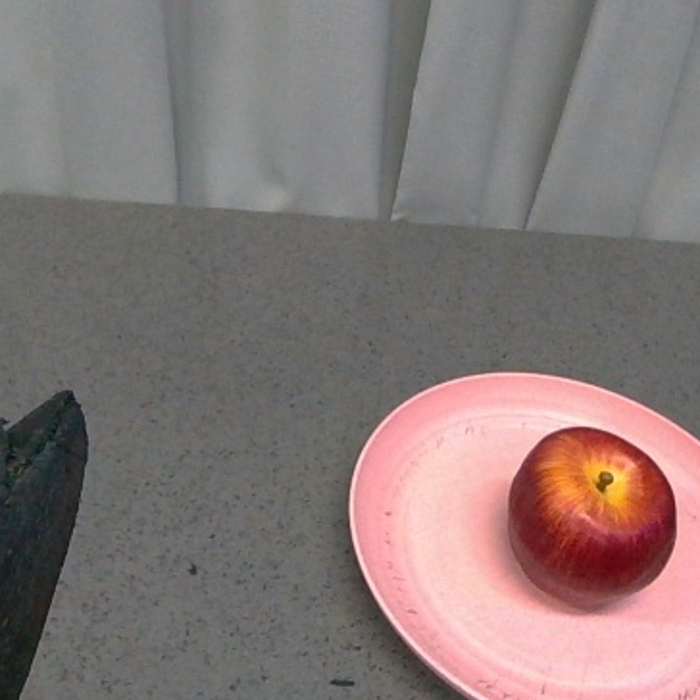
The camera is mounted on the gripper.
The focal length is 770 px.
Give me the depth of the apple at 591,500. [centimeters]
35.9 cm.
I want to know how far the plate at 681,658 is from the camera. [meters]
0.366 m.
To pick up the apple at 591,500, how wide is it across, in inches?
3.1 in.
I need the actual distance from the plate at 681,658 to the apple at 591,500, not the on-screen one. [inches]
3.6 in.
